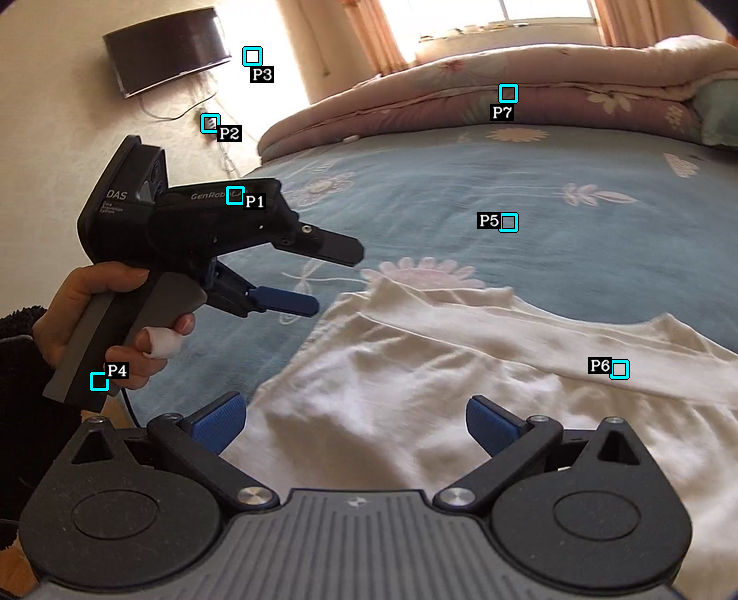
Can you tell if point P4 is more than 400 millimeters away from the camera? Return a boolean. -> False
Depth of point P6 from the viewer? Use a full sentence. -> Relative to the camera, point P6 sits at a depth of 176 millimeters.
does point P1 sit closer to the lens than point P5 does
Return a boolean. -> True
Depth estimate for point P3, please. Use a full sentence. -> Measured from the camera, point P3 is 1690 millimeters away.
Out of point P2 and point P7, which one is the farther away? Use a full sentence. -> Between point P2 and point P7, the one lying at greater depth is point P2.
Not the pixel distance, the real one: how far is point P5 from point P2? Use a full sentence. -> Point P5 and point P2 are 1878 millimeters apart.
